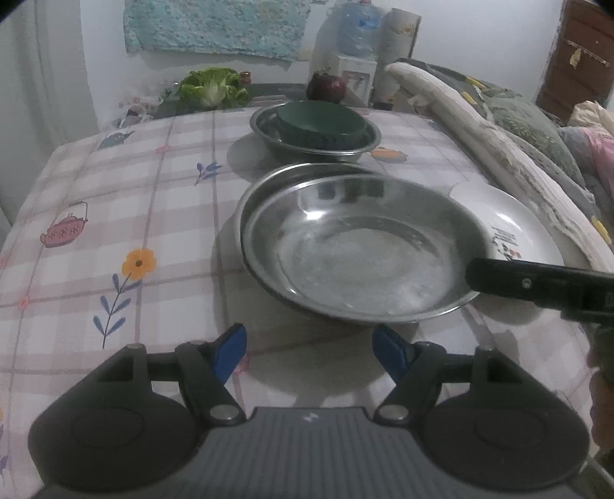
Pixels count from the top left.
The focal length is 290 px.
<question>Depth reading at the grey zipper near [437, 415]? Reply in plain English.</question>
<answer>I can't find the grey zipper in this picture.</answer>
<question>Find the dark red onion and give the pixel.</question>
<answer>[326, 86]</answer>
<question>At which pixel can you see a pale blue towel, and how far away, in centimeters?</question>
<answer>[215, 27], 132.5 cm</answer>
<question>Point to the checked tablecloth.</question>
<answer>[115, 215]</answer>
